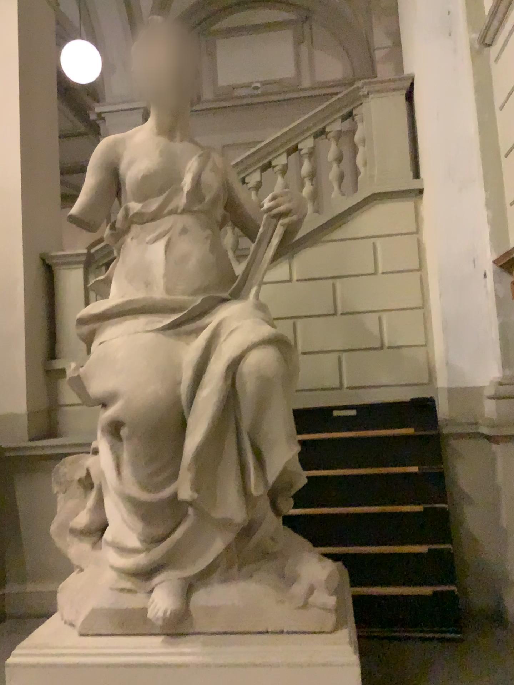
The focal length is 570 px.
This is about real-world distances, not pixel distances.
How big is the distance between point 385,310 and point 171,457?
8.45 feet

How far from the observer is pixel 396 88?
466cm

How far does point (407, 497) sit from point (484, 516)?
60cm

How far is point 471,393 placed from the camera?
409cm

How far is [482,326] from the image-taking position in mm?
4074

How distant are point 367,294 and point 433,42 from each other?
78.3 inches

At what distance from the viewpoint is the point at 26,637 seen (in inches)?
107

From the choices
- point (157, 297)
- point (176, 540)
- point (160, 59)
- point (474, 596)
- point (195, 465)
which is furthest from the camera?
point (474, 596)

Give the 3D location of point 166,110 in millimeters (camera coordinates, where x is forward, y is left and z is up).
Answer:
(3184, 501, 1257)

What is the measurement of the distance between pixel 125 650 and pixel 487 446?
2.70 m

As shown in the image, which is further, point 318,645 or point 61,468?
point 61,468

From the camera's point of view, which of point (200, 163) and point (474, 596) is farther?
point (474, 596)

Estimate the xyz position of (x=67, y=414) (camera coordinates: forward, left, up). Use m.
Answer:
(4.78, 1.58, -0.67)

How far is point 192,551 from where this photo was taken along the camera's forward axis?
2600mm

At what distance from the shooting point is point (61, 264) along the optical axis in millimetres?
4867

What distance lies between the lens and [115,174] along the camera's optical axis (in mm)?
3096

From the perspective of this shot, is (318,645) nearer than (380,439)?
Yes

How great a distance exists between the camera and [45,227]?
4973mm

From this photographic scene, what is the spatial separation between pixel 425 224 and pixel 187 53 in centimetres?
217

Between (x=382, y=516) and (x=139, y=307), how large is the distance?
7.28ft

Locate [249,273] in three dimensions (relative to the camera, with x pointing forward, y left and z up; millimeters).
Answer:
(2926, 35, 318)

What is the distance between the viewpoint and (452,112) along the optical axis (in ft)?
13.8

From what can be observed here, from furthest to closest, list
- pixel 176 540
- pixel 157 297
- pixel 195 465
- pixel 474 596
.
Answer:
pixel 474 596 > pixel 157 297 > pixel 176 540 > pixel 195 465
